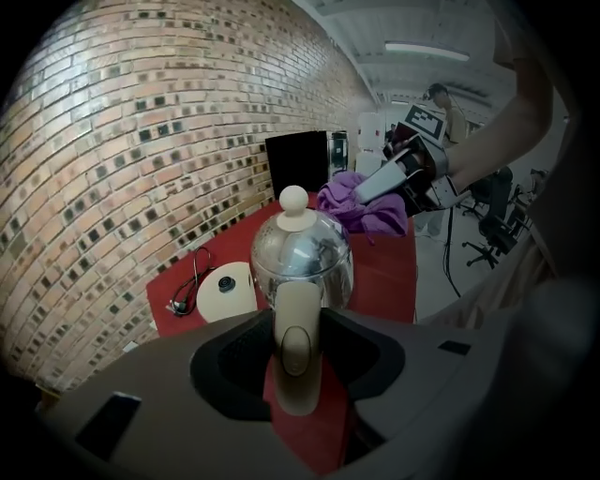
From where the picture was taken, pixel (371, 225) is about 16.4 cm away.
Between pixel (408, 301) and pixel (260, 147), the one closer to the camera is pixel (408, 301).
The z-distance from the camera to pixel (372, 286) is 26.7 cm.
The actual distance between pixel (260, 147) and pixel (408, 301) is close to 97.7 cm.
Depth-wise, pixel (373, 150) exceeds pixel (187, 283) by 105.5 cm.
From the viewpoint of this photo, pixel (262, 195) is 92.0 cm away.
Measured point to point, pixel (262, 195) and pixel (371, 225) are 85.9 cm apart.
